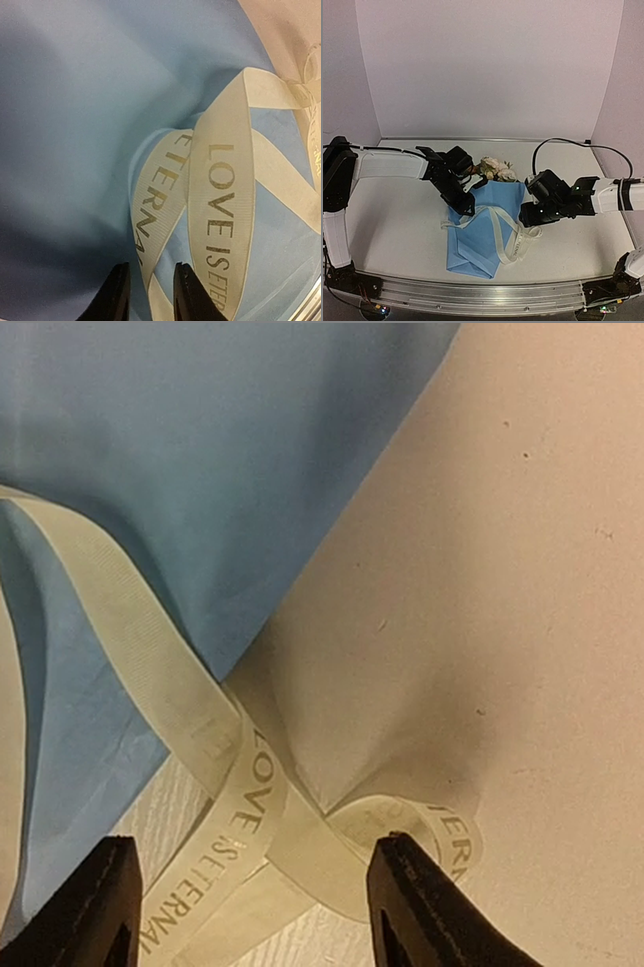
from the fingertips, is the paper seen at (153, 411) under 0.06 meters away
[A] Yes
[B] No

B

